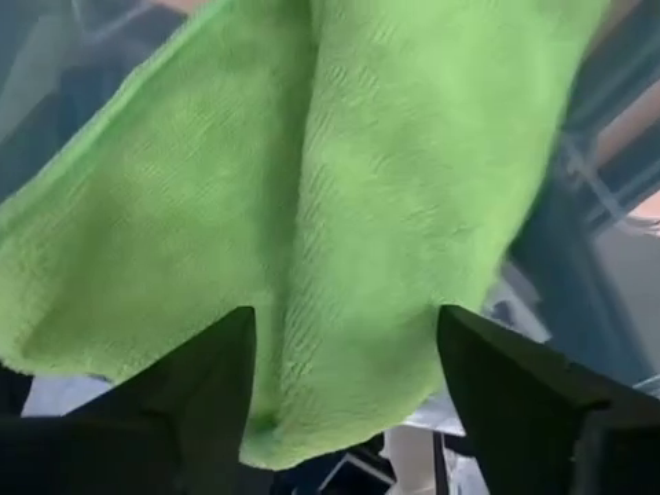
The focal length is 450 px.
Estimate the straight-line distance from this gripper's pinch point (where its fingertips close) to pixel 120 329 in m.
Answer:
0.06

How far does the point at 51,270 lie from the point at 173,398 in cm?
5.9

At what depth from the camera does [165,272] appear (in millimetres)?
119

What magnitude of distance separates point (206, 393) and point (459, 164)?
3.40 inches

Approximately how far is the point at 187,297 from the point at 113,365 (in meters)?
0.03

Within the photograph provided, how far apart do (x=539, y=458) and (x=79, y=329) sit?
104mm

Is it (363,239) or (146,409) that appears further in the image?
(363,239)

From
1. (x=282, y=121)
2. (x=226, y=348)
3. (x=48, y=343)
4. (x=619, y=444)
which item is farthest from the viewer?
(x=282, y=121)

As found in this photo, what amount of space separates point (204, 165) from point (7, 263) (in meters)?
0.05

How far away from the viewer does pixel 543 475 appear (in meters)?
0.07

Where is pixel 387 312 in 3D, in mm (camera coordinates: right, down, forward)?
(15, 17, 117)

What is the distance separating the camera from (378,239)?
0.373 ft

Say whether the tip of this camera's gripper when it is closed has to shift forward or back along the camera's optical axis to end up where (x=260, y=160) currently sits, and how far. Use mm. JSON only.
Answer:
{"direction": "forward", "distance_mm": 21}

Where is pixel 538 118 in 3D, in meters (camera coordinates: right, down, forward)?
(0.062, -0.038, 0.135)

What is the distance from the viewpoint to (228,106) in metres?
0.12

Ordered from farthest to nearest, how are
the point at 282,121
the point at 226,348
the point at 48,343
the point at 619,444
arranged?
1. the point at 282,121
2. the point at 48,343
3. the point at 226,348
4. the point at 619,444

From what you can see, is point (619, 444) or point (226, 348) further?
point (226, 348)

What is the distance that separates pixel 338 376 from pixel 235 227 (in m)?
0.05

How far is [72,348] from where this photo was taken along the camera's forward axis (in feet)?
0.35

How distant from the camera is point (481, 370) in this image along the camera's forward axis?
85 mm

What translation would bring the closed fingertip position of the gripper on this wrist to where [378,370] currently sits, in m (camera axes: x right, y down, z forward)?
(0.007, 0.013, 0.008)

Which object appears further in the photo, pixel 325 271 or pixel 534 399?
pixel 325 271

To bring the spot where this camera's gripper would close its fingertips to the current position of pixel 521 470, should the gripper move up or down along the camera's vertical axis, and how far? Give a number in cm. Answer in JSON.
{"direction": "down", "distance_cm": 1.8}

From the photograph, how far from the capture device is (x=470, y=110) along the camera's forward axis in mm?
122

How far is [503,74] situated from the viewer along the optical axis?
12.7 cm

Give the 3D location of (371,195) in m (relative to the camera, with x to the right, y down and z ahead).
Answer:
(0.010, -0.013, 0.113)

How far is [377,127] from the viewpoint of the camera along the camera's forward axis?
11.2 cm
